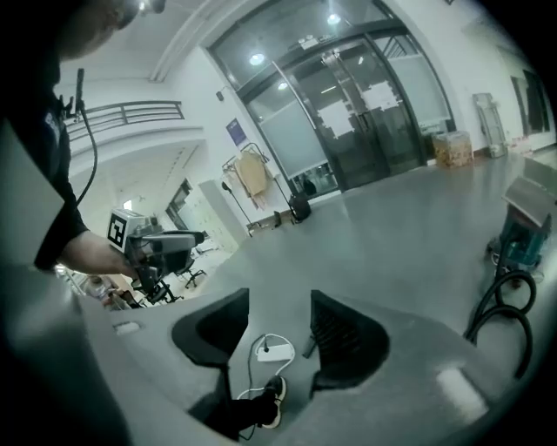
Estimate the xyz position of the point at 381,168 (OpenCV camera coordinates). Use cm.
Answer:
(169.4, -92.1, 179.9)

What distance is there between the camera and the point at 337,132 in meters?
1.779

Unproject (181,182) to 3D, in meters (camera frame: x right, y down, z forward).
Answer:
(-3.053, -1.251, 3.372)

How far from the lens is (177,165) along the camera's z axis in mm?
2713

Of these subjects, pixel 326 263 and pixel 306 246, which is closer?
pixel 326 263

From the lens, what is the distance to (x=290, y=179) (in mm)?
2496

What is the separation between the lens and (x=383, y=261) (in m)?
0.791

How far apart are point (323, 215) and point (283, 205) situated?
0.842 metres

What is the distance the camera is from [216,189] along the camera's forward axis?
271.4cm

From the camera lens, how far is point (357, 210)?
1.531 metres

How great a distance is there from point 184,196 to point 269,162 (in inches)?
139.35

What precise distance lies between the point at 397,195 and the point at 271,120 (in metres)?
2.316

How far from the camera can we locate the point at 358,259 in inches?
37.12

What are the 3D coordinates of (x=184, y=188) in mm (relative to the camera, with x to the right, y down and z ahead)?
(-3031, -1094, 3538)

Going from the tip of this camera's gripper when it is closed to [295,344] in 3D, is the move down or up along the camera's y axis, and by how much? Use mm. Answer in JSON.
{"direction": "down", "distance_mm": 681}

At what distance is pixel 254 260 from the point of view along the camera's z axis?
5.761ft

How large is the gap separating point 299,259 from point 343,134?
2018mm

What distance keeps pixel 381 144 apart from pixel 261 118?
211.8 centimetres

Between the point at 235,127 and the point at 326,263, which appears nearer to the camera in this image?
the point at 326,263

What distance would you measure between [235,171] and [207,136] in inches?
43.36

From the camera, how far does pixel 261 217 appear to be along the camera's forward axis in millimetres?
2762

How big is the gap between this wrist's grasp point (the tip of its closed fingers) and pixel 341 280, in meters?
0.961

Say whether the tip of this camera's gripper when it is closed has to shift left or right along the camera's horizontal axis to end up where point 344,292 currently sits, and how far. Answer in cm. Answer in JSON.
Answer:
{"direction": "right", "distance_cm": 43.6}

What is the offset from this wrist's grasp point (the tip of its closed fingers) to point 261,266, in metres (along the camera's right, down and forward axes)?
(-0.231, 0.473, 1.450)

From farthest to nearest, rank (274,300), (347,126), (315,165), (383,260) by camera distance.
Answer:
1. (315,165)
2. (347,126)
3. (274,300)
4. (383,260)

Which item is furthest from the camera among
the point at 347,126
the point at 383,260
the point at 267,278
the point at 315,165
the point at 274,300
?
the point at 315,165

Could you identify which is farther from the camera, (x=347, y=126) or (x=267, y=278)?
(x=347, y=126)
